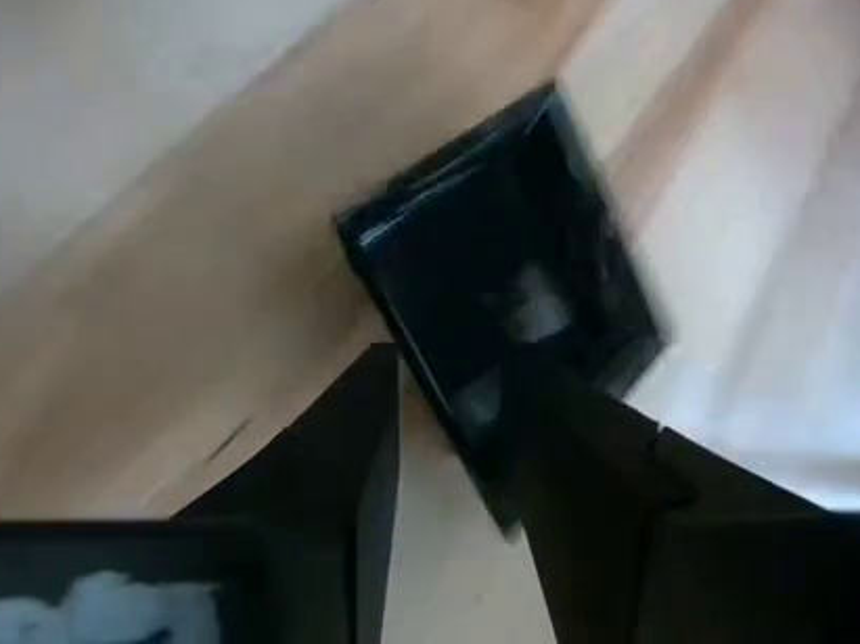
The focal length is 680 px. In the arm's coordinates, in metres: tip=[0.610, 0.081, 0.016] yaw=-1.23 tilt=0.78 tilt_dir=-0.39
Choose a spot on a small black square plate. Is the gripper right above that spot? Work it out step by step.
Small black square plate: pixel (519, 279)
Going straight down, the gripper lands at: (439, 385)
Offset right in the picture: about 0.019 m
Offset up in the picture: about 0.020 m
Picture right, in the arm's axes = (cos(yaw), sin(yaw)) = (cos(-1.23), sin(-1.23)) = (0.334, -0.942)
Picture up, in the arm's axes = (-sin(yaw), cos(yaw)) = (0.942, 0.334)
Move = offset right * picture right + offset up * picture up = 0.019 * (0.334, -0.942) + 0.020 * (0.942, 0.334) = (0.025, -0.011) m
New position = tip + move = (0.610, 0.081) + (0.025, -0.011) = (0.635, 0.070) m
Distance to move = sqrt(0.025^2 + (-0.011)^2) = 0.027 m
Lined up (within 0.02 m)? 0.027 >= 0.02, so no
